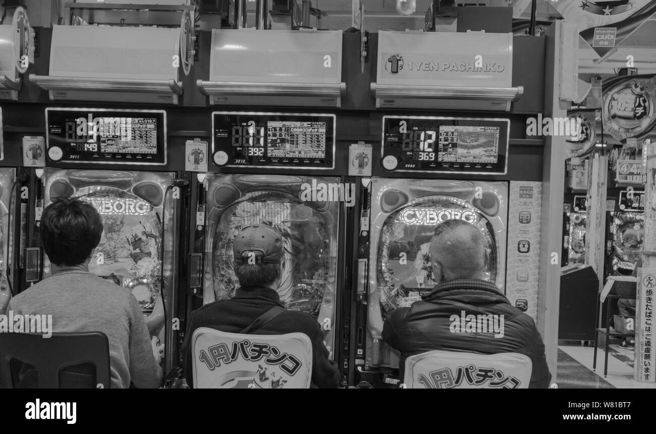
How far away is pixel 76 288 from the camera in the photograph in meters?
2.09

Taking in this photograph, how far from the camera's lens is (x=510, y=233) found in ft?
11.7

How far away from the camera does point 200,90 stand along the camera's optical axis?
3.54 metres

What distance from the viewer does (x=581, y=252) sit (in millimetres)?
12281

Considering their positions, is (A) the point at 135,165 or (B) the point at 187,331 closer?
(B) the point at 187,331

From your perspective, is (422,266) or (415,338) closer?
(415,338)

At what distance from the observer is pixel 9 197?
3.56 m

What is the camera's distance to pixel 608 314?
5852 mm

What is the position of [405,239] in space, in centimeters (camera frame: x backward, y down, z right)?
(-348, 14, 49)

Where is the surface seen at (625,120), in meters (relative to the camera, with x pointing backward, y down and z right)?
(-6.67, -1.16, 3.58)

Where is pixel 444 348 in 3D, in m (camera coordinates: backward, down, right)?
(-2.09, 0.50, 0.44)

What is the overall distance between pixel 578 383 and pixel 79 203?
517 centimetres

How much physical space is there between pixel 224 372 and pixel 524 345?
1.14 meters

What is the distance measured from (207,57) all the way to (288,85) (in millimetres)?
634

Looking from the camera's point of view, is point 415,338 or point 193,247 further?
point 193,247

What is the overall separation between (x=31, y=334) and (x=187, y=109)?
2236mm

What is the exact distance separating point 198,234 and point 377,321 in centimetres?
126

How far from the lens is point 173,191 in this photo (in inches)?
139

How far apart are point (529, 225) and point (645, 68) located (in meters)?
6.43

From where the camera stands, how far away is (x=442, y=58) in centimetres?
342

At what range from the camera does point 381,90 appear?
3.43 meters
